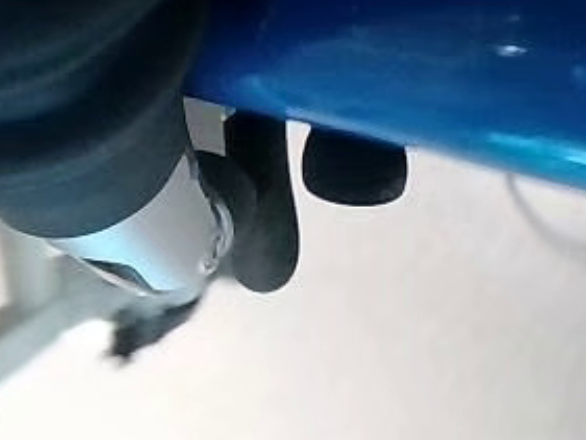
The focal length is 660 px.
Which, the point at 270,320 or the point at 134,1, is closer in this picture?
the point at 134,1

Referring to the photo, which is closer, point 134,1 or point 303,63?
point 134,1

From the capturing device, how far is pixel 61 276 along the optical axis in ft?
1.871

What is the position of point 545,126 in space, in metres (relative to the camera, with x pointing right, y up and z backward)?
(0.032, 0.012, -0.085)

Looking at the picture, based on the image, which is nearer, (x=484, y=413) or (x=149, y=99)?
(x=149, y=99)

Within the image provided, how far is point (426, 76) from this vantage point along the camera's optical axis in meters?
0.086

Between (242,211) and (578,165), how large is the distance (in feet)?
0.201

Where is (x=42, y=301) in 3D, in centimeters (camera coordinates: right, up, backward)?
(-21.3, -6.9, -55.6)

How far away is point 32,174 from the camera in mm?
72

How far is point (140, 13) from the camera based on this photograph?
2.53 inches

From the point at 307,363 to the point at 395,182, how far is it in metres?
0.611

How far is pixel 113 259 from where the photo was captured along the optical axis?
0.332 feet

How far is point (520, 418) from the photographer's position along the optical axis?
0.658 m

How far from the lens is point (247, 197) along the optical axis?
0.128 meters

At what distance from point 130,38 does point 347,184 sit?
0.075 m

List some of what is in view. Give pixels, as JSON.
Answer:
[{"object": "blue crank handle", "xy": [461, 21]}]

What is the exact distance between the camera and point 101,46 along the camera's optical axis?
0.208ft

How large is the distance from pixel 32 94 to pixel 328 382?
0.691 m
